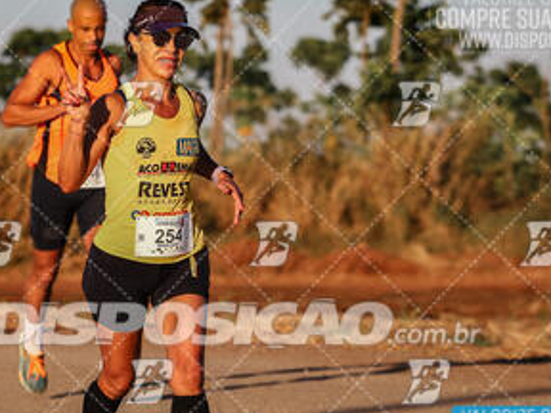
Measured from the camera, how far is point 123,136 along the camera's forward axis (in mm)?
5222

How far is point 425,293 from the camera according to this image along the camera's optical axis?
59.4 ft

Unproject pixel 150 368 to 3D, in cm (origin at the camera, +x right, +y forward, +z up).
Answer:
(-101, 1007, -131)

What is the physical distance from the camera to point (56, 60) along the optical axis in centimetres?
660

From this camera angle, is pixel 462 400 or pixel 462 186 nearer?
pixel 462 400

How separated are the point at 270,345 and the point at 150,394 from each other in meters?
2.94

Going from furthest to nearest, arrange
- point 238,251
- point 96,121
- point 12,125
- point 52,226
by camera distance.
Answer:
1. point 238,251
2. point 52,226
3. point 12,125
4. point 96,121

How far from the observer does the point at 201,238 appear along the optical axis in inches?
217

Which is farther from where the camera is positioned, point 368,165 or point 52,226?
point 368,165

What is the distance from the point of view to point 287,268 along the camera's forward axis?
19.9 m

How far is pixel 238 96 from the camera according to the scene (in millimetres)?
38784

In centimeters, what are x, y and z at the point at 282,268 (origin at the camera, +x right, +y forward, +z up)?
(11, 2002, -99)

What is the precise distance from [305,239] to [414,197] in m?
2.02

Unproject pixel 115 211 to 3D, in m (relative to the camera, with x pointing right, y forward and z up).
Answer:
(-0.69, 5.36, -0.02)

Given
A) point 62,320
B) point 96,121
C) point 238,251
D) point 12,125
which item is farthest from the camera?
point 238,251

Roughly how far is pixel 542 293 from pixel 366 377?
8755 mm

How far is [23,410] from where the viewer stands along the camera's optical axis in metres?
8.21

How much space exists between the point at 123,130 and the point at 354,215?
51.4ft

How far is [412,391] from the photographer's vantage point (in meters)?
9.43

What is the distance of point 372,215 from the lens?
20805 mm

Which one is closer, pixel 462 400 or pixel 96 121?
pixel 96 121

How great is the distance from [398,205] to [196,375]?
1599 centimetres

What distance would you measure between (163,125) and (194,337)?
3.06 feet
